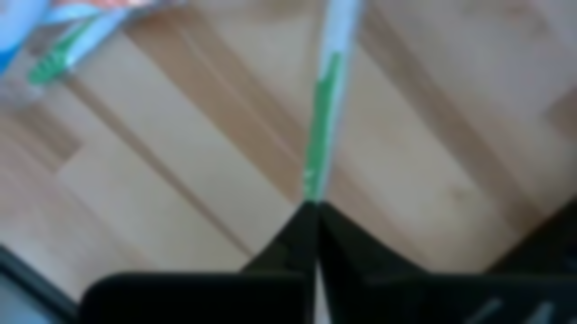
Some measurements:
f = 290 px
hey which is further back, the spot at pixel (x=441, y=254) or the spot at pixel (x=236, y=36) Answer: spot at pixel (x=441, y=254)
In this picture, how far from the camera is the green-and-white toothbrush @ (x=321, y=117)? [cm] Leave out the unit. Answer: 16.4
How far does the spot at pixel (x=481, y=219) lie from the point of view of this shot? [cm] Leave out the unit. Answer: 17.9
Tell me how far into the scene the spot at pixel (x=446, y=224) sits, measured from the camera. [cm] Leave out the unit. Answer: 17.9
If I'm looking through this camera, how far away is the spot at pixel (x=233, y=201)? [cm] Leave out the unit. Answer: 17.0
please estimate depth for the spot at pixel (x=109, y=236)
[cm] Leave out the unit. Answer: 17.1
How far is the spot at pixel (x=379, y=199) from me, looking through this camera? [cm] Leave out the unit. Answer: 17.4
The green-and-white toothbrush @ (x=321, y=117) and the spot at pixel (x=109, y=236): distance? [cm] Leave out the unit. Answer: 14.2
